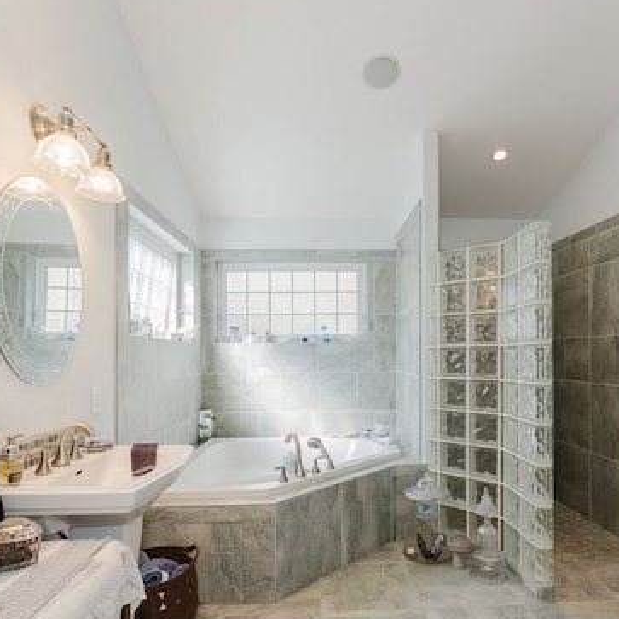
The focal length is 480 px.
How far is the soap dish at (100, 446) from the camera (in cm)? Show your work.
Edges: (83, 447), (113, 445)
True size: about 12.8 cm
Apparent size = sqrt((113 - 83)^2 + (447 - 445)^2) = 30 px
Distance from the camera = focal length * true size / apparent size = 480 * 12.8 / 30 = 204.8 cm
